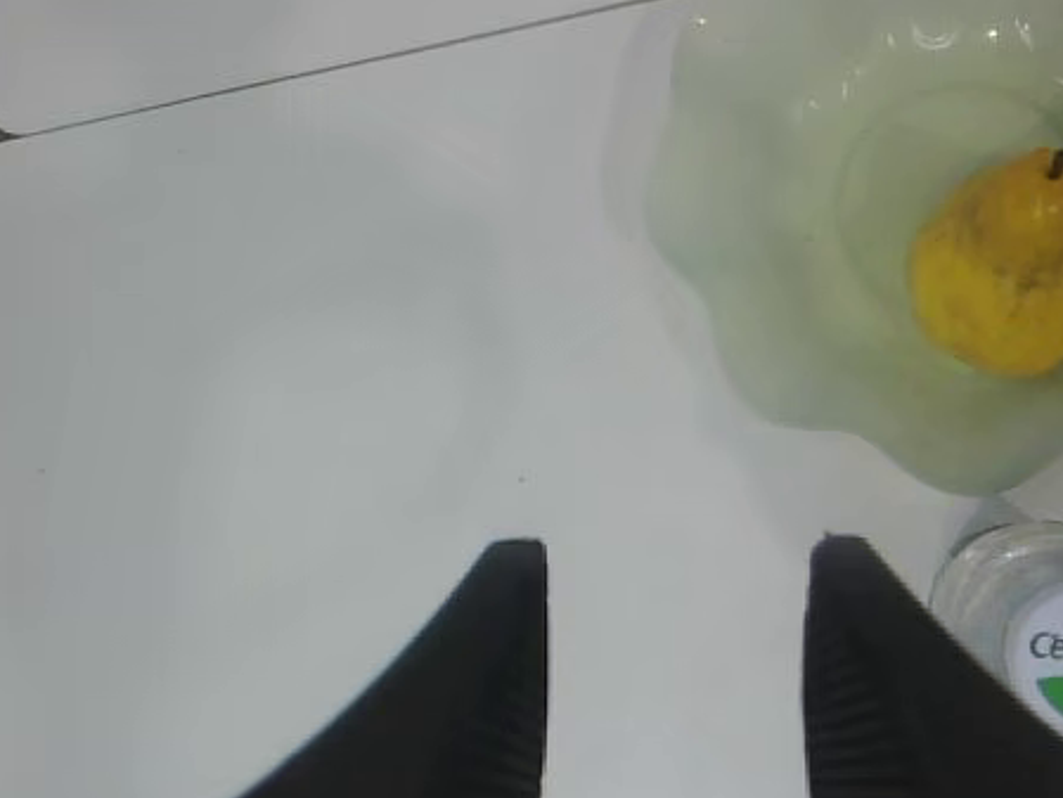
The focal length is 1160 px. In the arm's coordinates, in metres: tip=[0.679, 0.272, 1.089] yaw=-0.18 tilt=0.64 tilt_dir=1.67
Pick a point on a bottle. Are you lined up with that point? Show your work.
Bottle: at (1038, 597)
Spot straight below the gripper: (836, 609)
Offset right in the image ≈ 0.050 m
Offset up in the image ≈ 0.004 m
Image right, in the arm's axes = (cos(yaw), sin(yaw)) = (cos(-0.18), sin(-0.18)) = (0.984, -0.179)
Image up, in the arm's axes = (-sin(yaw), cos(yaw)) = (0.179, 0.984)
Move = offset right × image right + offset up × image up = 0.050 × (0.984, -0.179) + 0.004 × (0.179, 0.984) = (0.050, -0.005) m
Goal = tip + move = (0.679, 0.272) + (0.050, -0.005) = (0.729, 0.267) m
Length of the move = √(0.050² + (-0.005)²) = 0.050 m
Lined up (within 0.02 m)? 0.050 ≥ 0.02, so no
